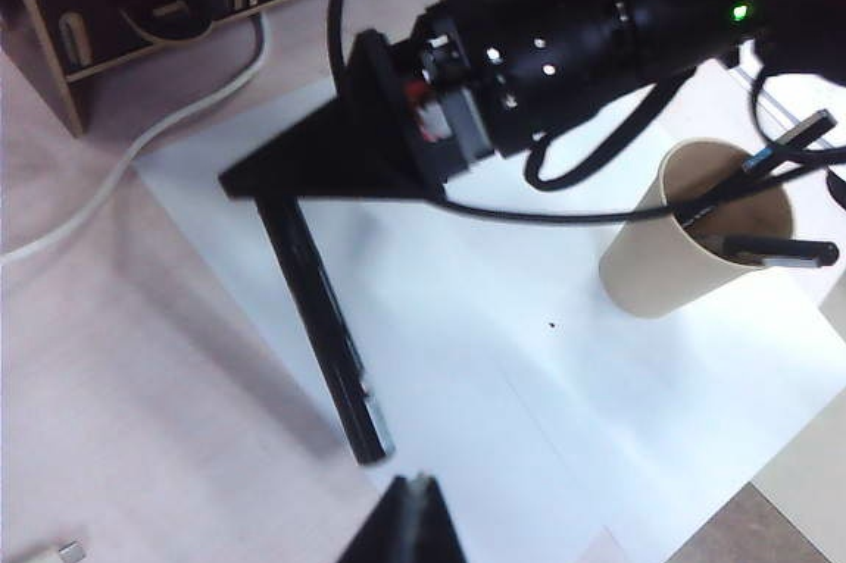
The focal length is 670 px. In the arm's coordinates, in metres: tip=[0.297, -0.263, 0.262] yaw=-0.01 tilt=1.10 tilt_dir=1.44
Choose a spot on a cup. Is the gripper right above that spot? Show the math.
Cup: pixel (655, 268)
Where the gripper would land: below the picture
Offset right in the picture: about 0.140 m
Offset up in the picture: about 0.155 m
Picture right, in the arm's axes = (cos(yaw), sin(yaw)) = (cos(-0.01), sin(-0.01)) = (1.000, -0.010)
Picture up, in the arm's axes = (-sin(yaw), cos(yaw)) = (0.010, 1.000)
Move = offset right * picture right + offset up * picture up = 0.140 * (1.000, -0.010) + 0.155 * (0.010, 1.000) = (0.142, 0.154) m
New position = tip + move = (0.297, -0.263) + (0.142, 0.154) = (0.439, -0.109) m
Length of the move = sqrt(0.142^2 + 0.154^2) = 0.209 m
Lined up (within 0.02 m)? 0.209 >= 0.02, so no
